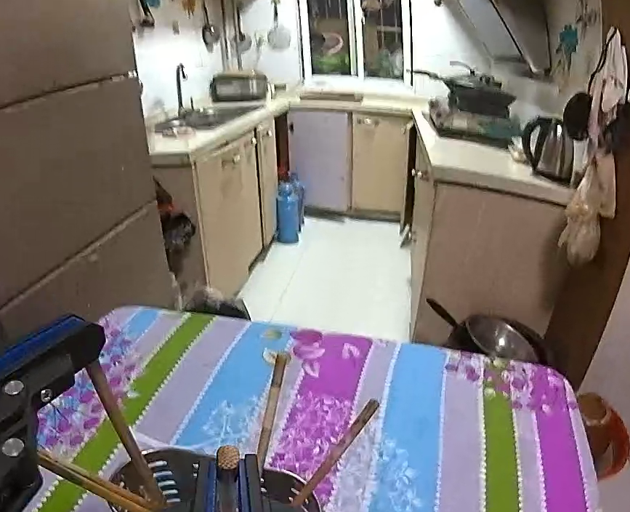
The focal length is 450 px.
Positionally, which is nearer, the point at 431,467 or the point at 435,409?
the point at 431,467

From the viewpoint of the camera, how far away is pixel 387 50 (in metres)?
3.091

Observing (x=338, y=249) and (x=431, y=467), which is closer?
(x=431, y=467)

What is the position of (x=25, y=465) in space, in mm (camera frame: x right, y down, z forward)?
(-80, 57, 96)

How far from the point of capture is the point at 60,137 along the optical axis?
77.4 cm

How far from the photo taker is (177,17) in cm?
235.4

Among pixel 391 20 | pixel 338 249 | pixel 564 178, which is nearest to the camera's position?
pixel 564 178

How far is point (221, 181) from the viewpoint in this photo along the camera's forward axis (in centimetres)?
177.2

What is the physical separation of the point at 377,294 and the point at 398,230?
0.844m

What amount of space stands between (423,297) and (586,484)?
1.175 meters

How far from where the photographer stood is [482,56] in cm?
266.1

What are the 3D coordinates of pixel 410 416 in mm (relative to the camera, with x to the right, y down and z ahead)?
(125, 193, 527)

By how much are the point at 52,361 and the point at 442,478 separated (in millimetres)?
436

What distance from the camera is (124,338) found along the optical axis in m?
0.660

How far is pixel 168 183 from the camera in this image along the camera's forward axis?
1564mm

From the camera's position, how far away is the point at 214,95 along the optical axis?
2.843 meters

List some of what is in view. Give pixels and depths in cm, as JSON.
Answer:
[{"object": "utensil holder", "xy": [169, 472], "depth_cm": 30.3}]

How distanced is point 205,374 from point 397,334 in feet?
4.708
